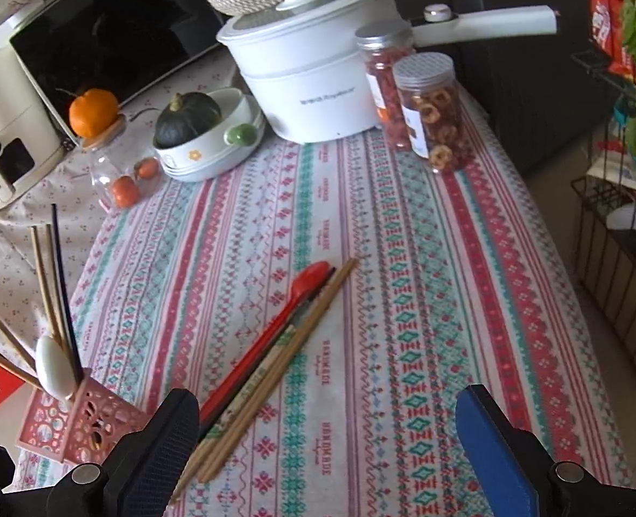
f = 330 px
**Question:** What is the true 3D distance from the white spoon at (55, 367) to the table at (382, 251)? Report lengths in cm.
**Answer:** approx. 29.7 cm

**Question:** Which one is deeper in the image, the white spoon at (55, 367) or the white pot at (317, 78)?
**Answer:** the white pot

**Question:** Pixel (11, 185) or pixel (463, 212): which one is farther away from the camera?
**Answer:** pixel (11, 185)

